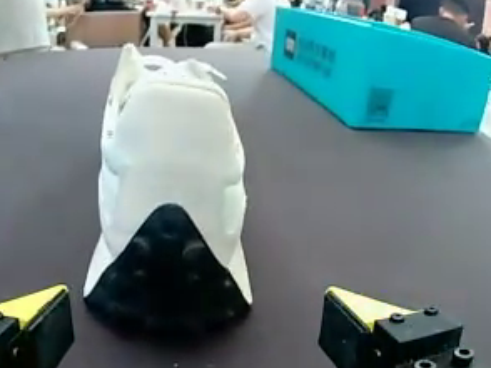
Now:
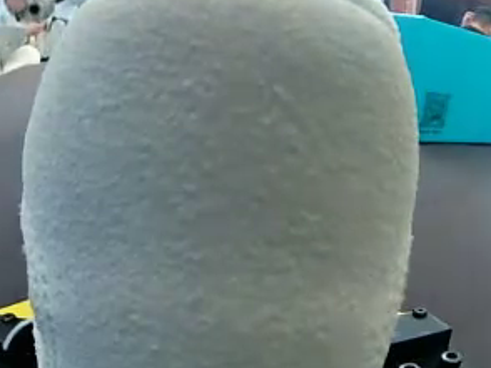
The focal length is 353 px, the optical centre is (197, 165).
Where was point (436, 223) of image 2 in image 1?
[365, 194]
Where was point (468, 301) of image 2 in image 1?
[379, 249]
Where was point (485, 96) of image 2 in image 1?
[430, 90]
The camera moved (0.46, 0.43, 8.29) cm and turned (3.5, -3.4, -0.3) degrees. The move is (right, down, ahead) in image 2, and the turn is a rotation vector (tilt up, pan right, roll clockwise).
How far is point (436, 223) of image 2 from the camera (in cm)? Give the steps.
Same point in image 1: (365, 194)
Lens distortion: too large to triangulate
Estimated depth ≈ 20.2 cm
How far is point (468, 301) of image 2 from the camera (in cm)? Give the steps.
Same point in image 1: (379, 249)
Lens distortion: too large to triangulate
Estimated depth ≈ 13.3 cm
